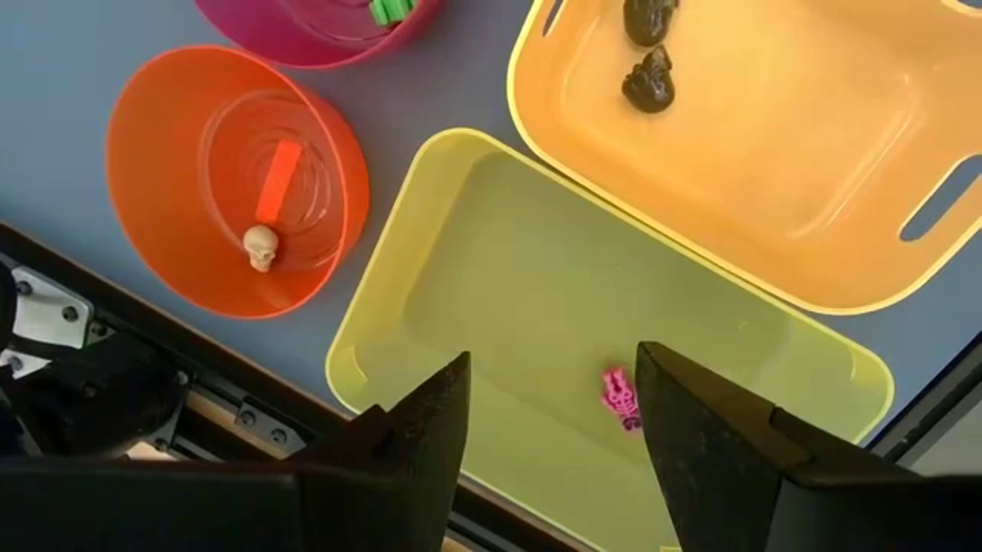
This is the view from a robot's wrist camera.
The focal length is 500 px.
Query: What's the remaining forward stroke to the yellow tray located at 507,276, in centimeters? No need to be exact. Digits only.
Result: 14
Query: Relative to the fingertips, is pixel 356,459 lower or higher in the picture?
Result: lower
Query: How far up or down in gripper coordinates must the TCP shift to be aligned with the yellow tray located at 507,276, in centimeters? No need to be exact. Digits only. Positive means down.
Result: 3
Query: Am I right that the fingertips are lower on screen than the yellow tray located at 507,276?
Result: yes
